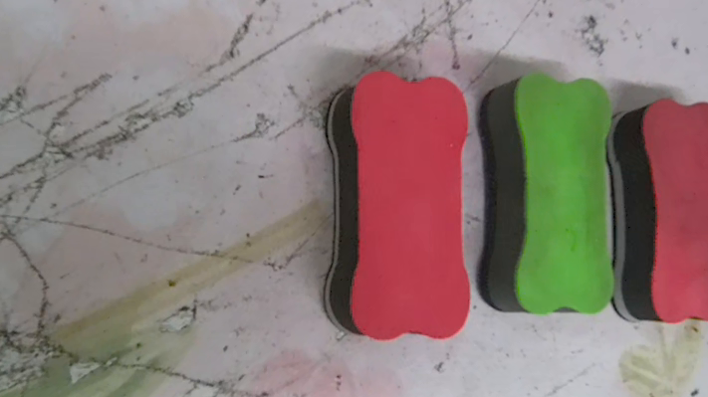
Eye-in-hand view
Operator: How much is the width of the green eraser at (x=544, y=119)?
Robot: About 38 millimetres
